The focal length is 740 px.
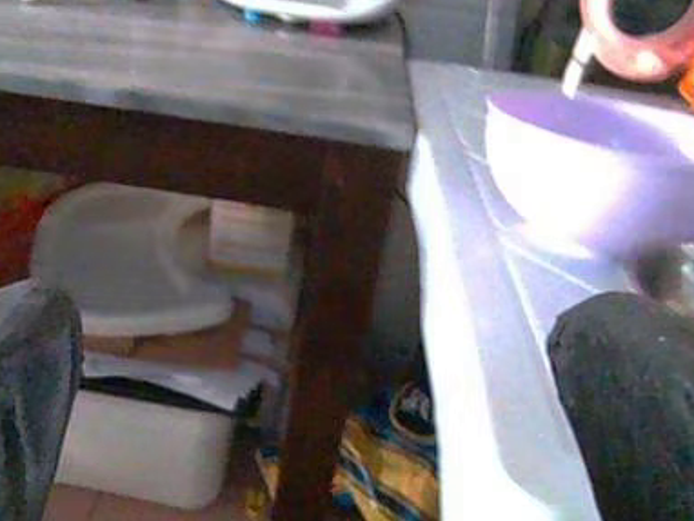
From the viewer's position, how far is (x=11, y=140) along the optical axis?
61.4cm

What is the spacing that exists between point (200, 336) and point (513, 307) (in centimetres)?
78.3

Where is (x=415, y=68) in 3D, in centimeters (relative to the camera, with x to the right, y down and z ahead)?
(7.1, -20.8, 82.1)

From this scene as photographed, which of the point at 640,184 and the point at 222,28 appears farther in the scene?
the point at 222,28

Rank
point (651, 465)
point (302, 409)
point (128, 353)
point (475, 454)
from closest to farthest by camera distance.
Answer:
point (651, 465), point (475, 454), point (302, 409), point (128, 353)

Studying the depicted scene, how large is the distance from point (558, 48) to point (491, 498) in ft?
3.122

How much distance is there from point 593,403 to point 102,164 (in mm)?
588

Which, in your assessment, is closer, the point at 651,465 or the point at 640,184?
the point at 651,465

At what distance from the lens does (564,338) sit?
103mm

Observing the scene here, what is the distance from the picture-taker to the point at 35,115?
58.8 cm

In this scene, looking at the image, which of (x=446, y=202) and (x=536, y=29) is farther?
(x=536, y=29)

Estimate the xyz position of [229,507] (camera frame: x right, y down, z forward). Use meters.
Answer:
(-0.180, 0.379, 1.112)

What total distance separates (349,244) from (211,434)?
0.492 m

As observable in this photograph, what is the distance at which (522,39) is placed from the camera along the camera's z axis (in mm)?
1128

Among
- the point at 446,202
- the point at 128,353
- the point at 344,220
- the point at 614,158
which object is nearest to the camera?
the point at 614,158

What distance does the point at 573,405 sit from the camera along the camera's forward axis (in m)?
0.101

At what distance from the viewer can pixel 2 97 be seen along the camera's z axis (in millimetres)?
583

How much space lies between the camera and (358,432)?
3.335 feet

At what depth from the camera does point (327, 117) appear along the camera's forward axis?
58.0 centimetres

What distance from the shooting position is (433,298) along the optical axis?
0.377 m

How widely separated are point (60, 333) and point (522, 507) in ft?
0.541

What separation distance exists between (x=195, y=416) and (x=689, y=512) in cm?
96.5

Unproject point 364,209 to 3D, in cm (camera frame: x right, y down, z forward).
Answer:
(1.3, -4.2, 62.2)
